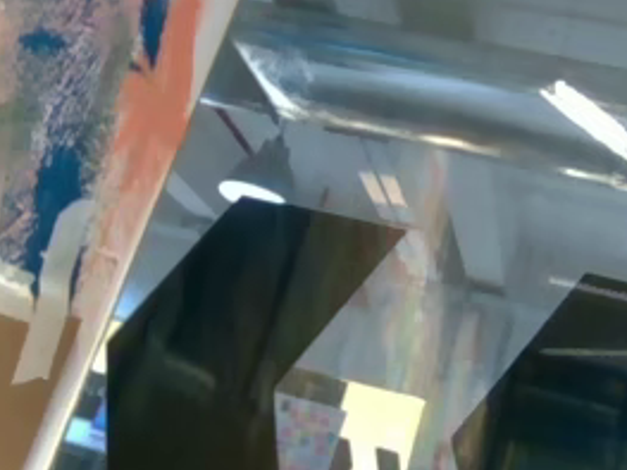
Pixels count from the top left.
Which object, the spot at pixel [46, 5] or the spot at pixel [501, 27], has more distance to the camera? Answer: The spot at pixel [501, 27].
Would you say the spot at pixel [156, 390] or the spot at pixel [3, 285] is farther from the camera? Answer: The spot at pixel [156, 390].
How far do you reckon the spot at pixel [504, 399] is from the spot at pixel [46, 5]? In cm, please. Answer: 58 centimetres.
Estimate, in the real 3D scene, the distance from the spot at pixel [249, 325] to the spot at pixel [3, 285]. In cm, please. Answer: 25 centimetres.
